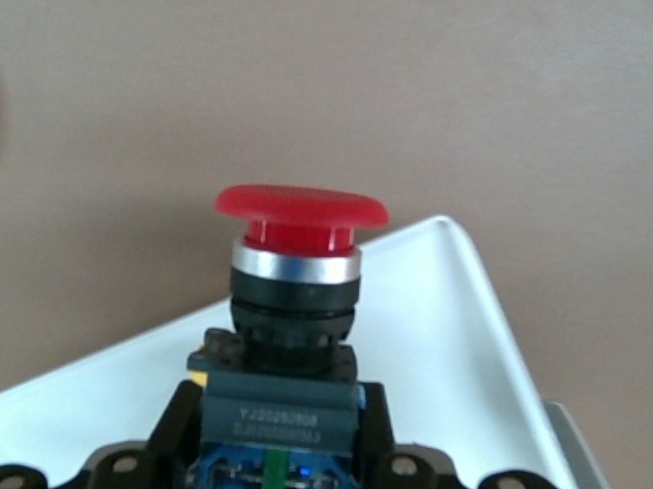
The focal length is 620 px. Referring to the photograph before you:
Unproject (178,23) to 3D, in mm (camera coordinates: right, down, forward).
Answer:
(-98, -147, 396)

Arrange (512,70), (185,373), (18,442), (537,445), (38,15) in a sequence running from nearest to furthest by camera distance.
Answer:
(537,445)
(185,373)
(18,442)
(512,70)
(38,15)

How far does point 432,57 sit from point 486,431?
22.6 centimetres

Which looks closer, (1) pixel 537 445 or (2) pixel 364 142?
(1) pixel 537 445

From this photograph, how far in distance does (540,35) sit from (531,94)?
0.035m

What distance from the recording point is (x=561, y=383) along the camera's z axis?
40.1cm

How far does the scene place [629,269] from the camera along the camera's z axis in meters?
0.380

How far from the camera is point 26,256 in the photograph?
0.446 m

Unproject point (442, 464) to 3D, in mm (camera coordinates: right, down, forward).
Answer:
(23, 44, 126)

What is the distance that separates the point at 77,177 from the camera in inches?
16.86

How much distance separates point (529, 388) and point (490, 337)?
25mm

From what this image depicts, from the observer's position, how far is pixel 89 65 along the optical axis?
16.20 inches

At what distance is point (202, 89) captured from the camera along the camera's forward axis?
15.82 inches

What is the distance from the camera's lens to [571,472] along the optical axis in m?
0.322

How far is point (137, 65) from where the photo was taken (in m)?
0.406

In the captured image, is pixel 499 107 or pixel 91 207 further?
pixel 91 207

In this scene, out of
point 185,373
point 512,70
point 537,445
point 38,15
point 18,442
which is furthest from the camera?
point 38,15

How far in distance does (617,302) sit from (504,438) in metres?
0.178

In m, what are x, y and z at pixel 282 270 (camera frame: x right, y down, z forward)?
(-0.009, 0.005, 0.129)

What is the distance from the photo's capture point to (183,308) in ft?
1.423

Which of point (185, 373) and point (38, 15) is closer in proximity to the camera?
point (185, 373)

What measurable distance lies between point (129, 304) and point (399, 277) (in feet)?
0.838

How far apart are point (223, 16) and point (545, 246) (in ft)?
0.832
